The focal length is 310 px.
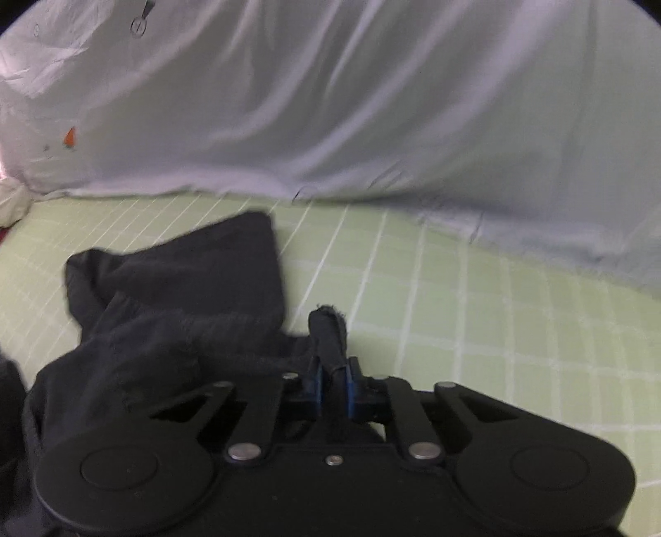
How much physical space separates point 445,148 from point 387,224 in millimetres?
79

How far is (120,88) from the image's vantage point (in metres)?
0.257

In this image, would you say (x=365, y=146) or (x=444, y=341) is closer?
(x=444, y=341)

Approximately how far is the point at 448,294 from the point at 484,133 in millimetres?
127

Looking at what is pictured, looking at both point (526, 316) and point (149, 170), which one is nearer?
point (526, 316)

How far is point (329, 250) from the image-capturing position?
0.704ft

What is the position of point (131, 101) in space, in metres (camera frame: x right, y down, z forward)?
(-0.266, -0.237, 0.272)

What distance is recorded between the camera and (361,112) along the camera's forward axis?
223mm

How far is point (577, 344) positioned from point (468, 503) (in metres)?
0.167

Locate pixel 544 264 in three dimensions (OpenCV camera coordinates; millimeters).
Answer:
(157, -14, 190)

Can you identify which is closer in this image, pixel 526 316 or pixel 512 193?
pixel 526 316

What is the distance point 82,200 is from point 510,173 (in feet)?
1.798

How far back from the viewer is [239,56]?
0.700 ft

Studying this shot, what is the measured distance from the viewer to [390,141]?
9.08 inches

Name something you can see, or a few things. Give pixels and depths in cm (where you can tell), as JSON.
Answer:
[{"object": "sheet", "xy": [475, 313], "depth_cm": 16.8}, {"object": "dark garment", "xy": [181, 298]}]

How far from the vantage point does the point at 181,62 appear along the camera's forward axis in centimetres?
22.6

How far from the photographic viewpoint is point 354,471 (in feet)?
0.161

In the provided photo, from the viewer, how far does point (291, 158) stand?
0.285 m
